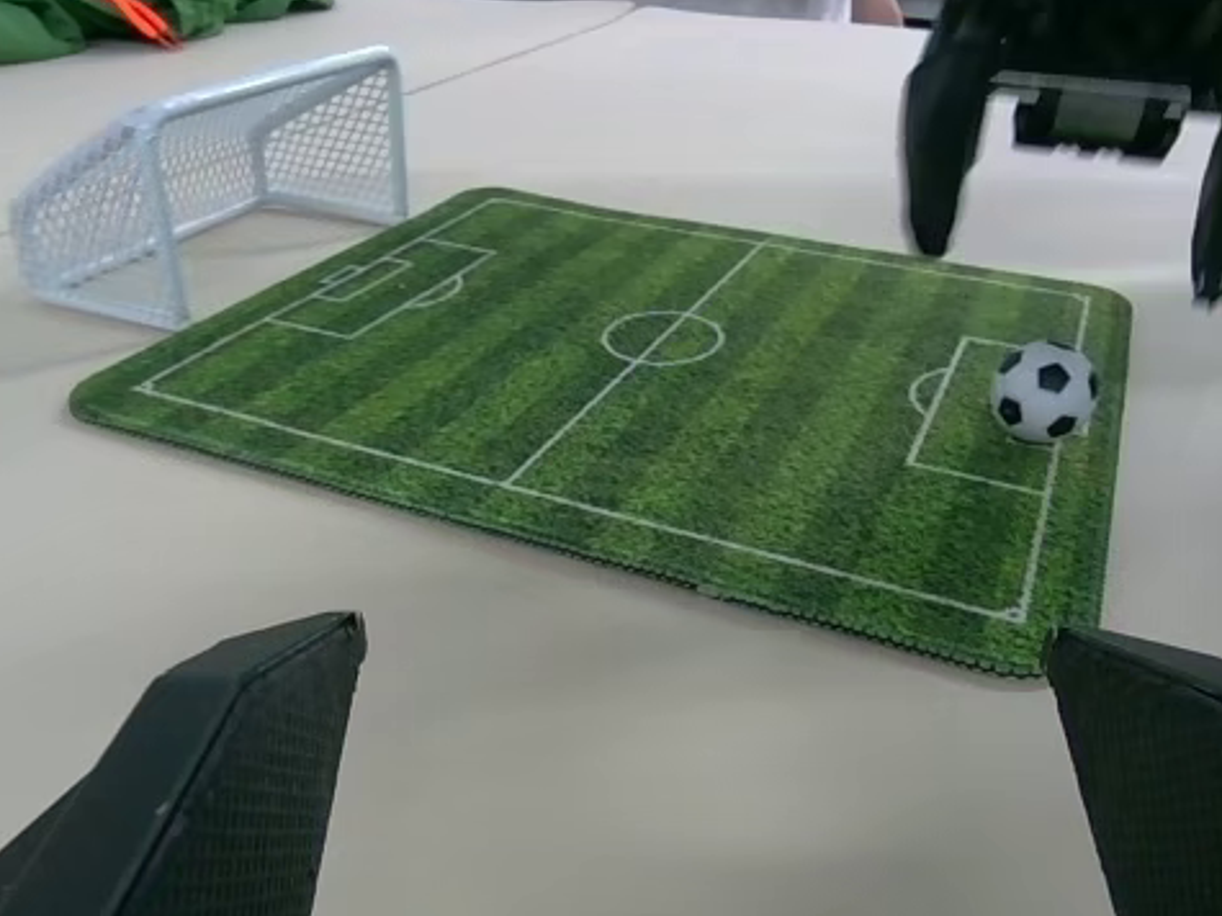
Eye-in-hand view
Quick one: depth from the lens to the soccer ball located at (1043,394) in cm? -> 22.7 cm
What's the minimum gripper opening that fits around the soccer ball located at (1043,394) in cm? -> 2.2 cm
